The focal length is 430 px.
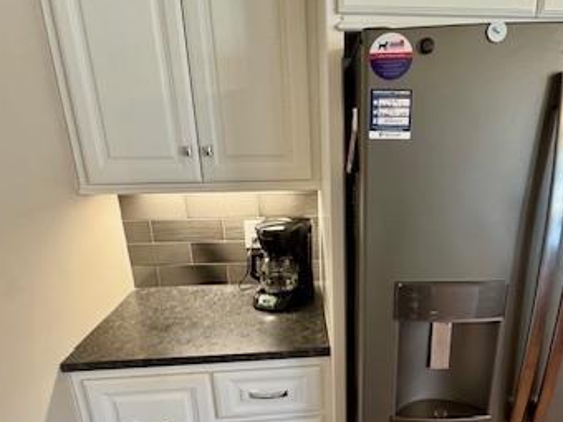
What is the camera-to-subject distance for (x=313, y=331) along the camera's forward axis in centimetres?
143

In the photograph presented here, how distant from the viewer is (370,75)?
947 mm

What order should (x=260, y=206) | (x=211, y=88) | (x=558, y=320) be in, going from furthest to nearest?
1. (x=260, y=206)
2. (x=211, y=88)
3. (x=558, y=320)

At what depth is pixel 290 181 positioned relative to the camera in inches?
59.1

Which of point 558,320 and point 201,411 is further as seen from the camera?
point 201,411

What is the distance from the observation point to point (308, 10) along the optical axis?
4.62ft

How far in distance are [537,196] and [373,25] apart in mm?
565

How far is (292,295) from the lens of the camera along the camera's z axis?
163 centimetres

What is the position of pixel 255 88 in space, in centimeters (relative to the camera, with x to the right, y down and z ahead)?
(-6, -37, 146)

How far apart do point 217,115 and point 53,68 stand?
0.48 metres

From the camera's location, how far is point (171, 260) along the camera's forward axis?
6.41ft

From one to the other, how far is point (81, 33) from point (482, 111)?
45.9 inches

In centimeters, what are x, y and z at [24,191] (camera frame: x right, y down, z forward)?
(-67, -3, 128)

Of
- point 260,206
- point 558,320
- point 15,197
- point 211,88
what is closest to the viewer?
point 558,320

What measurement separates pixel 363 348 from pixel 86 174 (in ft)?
3.49

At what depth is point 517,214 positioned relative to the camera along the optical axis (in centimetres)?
94

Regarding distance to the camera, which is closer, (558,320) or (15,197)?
(558,320)

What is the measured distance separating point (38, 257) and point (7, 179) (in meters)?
0.22

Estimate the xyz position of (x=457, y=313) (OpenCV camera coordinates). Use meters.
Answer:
(0.44, 0.26, 0.98)

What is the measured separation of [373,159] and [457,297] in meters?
0.39

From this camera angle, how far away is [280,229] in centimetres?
161

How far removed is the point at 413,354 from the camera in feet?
3.51
